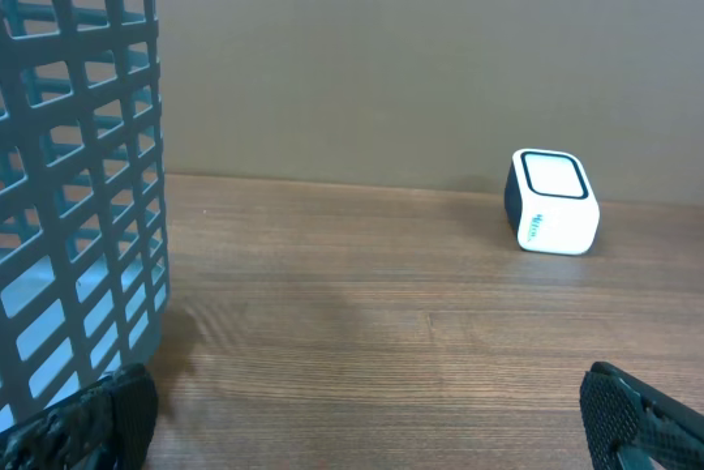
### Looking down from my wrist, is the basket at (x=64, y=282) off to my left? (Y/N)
Y.

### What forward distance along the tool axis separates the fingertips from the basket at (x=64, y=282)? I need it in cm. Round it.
8 cm.

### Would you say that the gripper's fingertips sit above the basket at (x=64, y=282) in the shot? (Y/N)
N.

